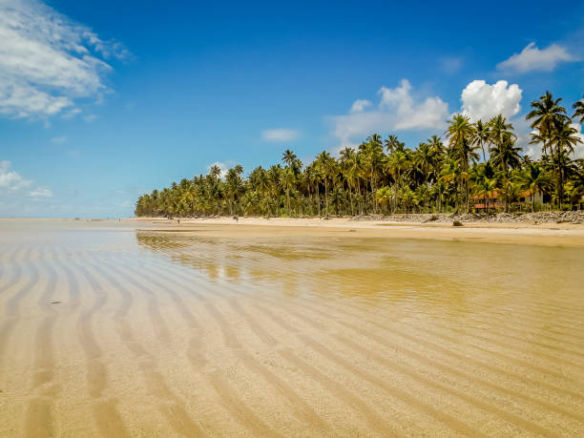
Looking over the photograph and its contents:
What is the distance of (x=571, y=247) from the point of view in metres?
17.4

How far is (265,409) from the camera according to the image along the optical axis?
284 cm

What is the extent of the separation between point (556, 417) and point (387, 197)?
77.1 m

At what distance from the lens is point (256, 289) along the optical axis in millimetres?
7684

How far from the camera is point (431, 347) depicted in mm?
4168

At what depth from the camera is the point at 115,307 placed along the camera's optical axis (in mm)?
6113

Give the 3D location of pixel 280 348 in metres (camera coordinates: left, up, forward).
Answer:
(0.15, -1.58, 4.19)

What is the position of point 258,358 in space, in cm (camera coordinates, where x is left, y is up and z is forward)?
(38, -157, 388)

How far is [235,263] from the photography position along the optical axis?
1188cm

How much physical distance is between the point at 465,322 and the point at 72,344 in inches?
216

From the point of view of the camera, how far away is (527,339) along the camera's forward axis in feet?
14.5

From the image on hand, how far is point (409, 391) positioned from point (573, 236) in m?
29.2

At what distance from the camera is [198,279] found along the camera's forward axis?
8828 millimetres

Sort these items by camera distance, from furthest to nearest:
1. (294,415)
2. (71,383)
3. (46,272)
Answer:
(46,272)
(71,383)
(294,415)

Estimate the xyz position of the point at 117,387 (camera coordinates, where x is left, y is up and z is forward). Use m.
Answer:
(1.62, -1.58, 3.21)

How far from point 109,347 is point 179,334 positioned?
2.82 feet

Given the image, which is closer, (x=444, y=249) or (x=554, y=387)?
(x=554, y=387)

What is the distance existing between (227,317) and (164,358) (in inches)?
66.2

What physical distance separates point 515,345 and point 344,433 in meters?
2.89

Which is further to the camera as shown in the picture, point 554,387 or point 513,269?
point 513,269

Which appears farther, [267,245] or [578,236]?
[578,236]

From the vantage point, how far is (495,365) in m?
3.66

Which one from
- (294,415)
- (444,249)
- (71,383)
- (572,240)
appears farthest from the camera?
(572,240)
